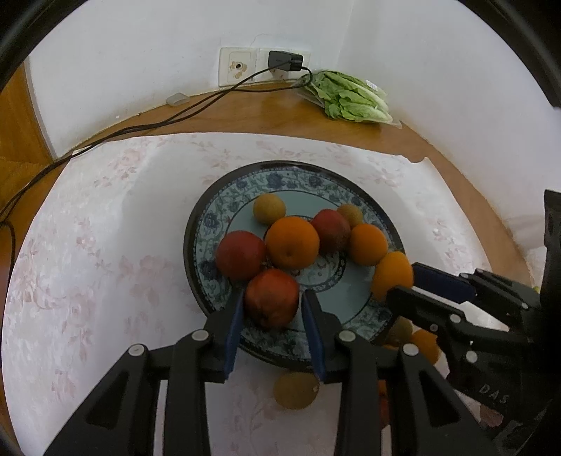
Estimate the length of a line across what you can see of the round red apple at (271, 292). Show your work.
Physical size ≈ 3.5 cm
Edges: (271, 268), (271, 328)
Size in pixels = 328 − 268 = 60 px
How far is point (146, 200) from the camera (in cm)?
17.0
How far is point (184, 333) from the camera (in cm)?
12.0
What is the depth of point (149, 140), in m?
0.226
